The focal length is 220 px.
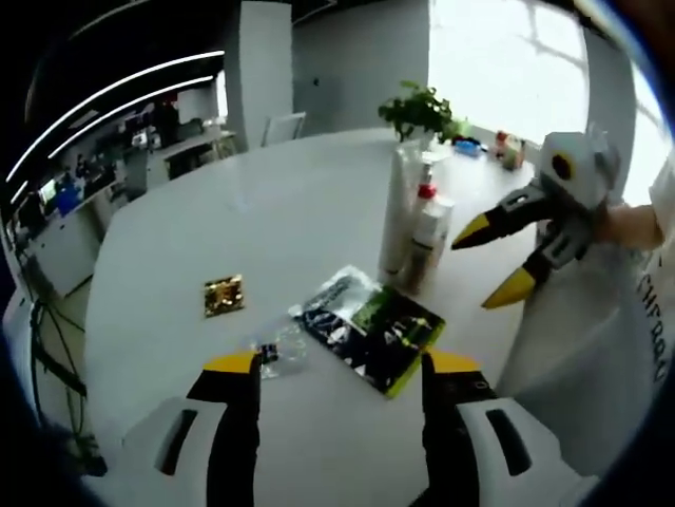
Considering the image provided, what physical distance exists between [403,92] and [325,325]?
2707 mm

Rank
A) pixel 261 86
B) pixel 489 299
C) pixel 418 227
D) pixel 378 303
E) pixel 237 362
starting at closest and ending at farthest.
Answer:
pixel 237 362
pixel 489 299
pixel 418 227
pixel 378 303
pixel 261 86

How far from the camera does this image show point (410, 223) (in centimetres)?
23.2

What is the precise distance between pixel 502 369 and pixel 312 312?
0.247 m

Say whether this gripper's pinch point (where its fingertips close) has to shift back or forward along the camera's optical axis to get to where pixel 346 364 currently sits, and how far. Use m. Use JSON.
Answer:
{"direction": "forward", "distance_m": 0.089}

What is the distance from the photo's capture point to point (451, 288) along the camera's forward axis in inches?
11.43

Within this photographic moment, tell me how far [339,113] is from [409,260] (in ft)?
10.146

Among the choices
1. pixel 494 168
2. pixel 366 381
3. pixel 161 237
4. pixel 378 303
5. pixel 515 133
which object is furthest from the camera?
pixel 515 133

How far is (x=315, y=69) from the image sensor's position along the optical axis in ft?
7.926

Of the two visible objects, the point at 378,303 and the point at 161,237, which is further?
the point at 161,237

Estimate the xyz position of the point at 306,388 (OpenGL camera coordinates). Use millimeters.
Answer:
(-36, -135, -193)

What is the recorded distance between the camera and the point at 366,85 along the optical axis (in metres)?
2.209

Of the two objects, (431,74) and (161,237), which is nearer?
(161,237)

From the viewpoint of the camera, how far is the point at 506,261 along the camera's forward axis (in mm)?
330

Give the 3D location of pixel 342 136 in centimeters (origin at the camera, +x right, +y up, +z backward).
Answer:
(-0.2, 66.6, -116.7)

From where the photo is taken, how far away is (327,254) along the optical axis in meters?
0.352

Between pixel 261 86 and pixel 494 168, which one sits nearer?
pixel 494 168

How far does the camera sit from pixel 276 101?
2.341 m

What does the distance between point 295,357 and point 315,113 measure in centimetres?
344.6

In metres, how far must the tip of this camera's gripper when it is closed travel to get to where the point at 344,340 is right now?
0.119

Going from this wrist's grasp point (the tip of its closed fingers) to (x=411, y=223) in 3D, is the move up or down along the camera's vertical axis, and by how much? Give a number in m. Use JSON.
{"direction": "up", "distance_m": 0.082}

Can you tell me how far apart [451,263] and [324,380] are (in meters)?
0.260

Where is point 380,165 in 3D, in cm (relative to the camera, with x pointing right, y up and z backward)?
(12.8, 29.8, -71.5)

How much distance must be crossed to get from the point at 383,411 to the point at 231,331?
7.73 inches

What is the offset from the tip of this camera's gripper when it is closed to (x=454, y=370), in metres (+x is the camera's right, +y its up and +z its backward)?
(0.053, -0.002, 0.042)

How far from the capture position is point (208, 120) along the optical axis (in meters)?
3.279

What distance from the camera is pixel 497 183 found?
0.669 meters
